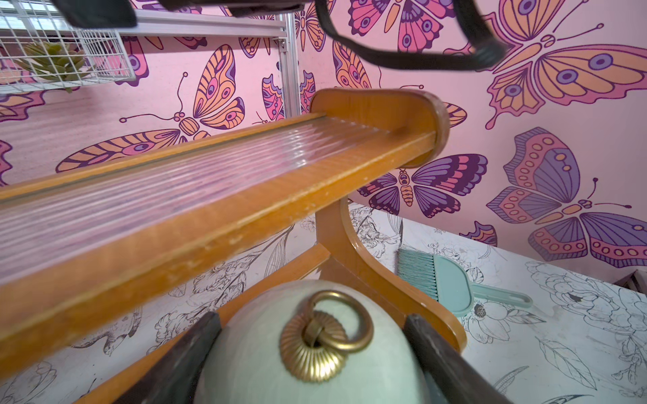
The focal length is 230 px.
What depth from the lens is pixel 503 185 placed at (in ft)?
1.47

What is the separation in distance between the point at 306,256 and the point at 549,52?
467 mm

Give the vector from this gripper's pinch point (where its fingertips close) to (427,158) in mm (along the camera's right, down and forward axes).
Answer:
(62, -70, 27)

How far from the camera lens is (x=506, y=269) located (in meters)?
0.40

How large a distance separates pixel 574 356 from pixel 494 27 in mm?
459

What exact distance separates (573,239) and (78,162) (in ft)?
2.82

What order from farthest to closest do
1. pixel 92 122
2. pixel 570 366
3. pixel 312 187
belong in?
pixel 92 122 > pixel 570 366 > pixel 312 187

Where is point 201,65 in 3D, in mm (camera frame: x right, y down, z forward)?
(-230, -256, 466)

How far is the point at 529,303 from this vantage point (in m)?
0.34

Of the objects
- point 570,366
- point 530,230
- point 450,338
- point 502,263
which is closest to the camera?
point 450,338

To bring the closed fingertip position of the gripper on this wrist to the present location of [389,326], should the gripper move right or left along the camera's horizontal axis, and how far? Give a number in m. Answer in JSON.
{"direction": "right", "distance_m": 0.029}

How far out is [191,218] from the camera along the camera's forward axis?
0.07 m

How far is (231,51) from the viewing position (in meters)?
0.51

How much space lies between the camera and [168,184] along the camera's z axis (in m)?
0.10

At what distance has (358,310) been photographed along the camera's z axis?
8.4cm

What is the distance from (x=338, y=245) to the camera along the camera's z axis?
0.23m

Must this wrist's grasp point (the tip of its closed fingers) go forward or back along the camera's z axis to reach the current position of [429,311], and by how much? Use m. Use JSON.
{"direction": "forward", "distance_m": 0.070}

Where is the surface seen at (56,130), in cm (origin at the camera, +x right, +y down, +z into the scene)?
(-37.5, -9.3, 33.0)

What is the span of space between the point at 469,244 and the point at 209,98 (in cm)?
62.3

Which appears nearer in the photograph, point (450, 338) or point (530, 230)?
point (450, 338)

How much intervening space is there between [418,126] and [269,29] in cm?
54.9

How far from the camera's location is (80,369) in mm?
313

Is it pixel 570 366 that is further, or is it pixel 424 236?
pixel 424 236

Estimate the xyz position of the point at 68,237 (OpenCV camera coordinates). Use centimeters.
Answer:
(-8.1, 1.2, 7.5)

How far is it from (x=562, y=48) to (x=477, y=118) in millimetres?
128

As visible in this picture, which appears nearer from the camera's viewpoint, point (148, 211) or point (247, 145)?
point (148, 211)

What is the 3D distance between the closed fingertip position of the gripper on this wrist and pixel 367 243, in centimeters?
41.4
